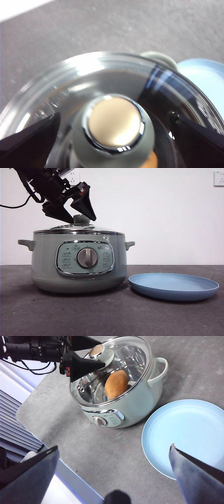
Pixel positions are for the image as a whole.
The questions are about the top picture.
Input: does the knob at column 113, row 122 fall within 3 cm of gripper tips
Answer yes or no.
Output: yes
